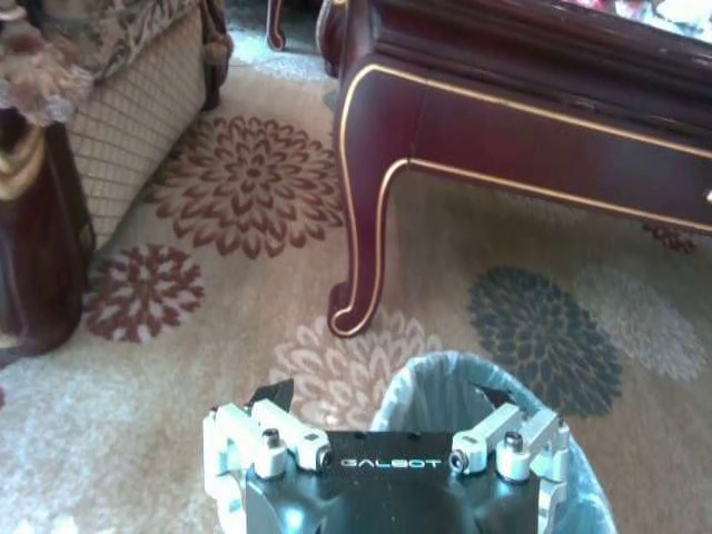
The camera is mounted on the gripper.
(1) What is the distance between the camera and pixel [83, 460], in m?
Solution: 0.52 m
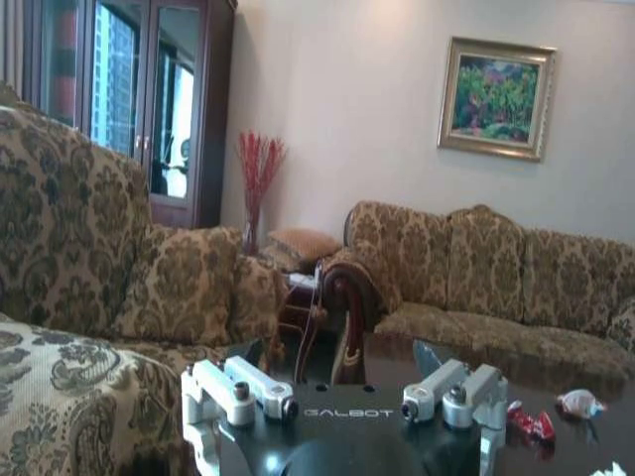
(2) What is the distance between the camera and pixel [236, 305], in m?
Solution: 1.34 m
